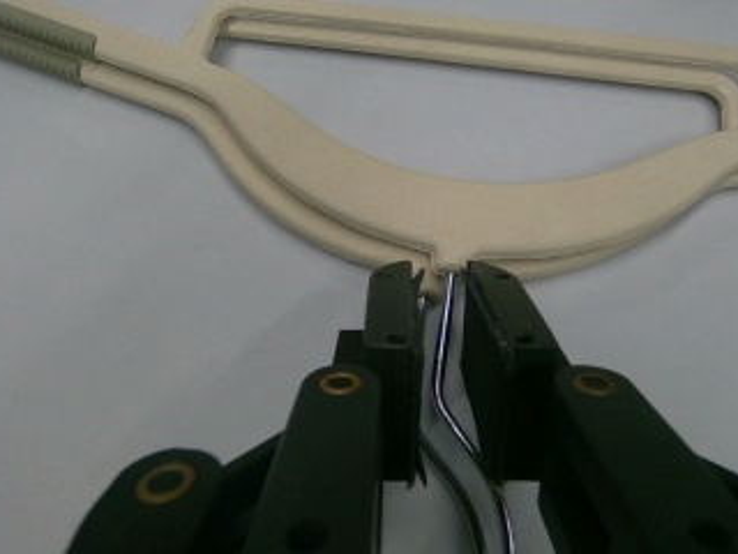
**Question:** Where along the depth axis is the spot at pixel <125, 453>, counting from the camera?
**Answer:** Roughly 103mm from the viewpoint.

**Question:** Where along the depth axis is the spot at pixel <400, 308>, counting from the camera?
**Answer:** Roughly 81mm from the viewpoint.

**Question:** Where along the depth axis is the spot at pixel <183, 68>, counting from the camera?
**Answer:** Roughly 133mm from the viewpoint.

**Question:** Where along the depth axis is the spot at pixel <167, 377>, counting from the camera?
**Answer:** Roughly 108mm from the viewpoint.

**Question:** Where along the depth axis is the spot at pixel <540, 181>, counting from the camera?
**Answer:** Roughly 123mm from the viewpoint.

**Question:** Where along the depth axis is the spot at pixel <307, 95>, counting from the camera?
**Answer:** Roughly 135mm from the viewpoint.

